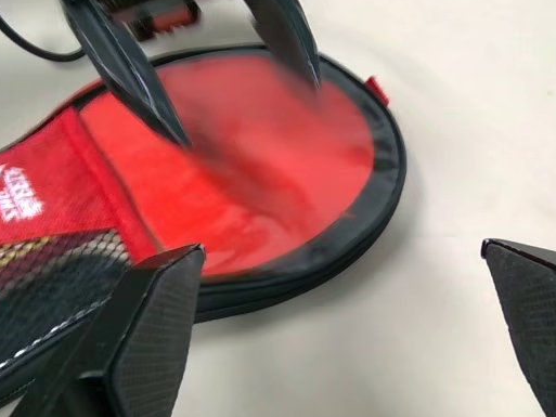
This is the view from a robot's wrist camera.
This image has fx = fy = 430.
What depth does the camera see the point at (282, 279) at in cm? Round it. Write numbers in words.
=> nineteen centimetres
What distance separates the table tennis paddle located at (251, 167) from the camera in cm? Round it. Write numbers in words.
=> twenty-two centimetres
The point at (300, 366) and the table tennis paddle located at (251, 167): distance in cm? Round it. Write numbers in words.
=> ten centimetres
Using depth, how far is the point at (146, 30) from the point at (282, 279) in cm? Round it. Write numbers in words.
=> thirteen centimetres
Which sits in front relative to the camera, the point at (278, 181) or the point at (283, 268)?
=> the point at (283, 268)
